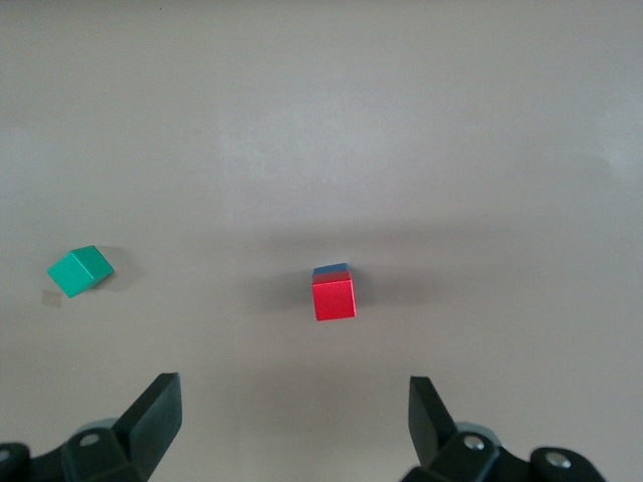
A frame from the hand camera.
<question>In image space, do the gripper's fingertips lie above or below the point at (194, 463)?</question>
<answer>Above.</answer>
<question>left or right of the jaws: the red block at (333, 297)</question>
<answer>Right.</answer>
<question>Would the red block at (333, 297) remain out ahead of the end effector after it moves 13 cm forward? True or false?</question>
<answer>True.</answer>
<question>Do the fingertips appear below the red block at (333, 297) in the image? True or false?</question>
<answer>True.</answer>
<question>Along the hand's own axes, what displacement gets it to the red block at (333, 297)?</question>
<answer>2.5 cm to the right, 4.4 cm down, 31.0 cm forward.</answer>
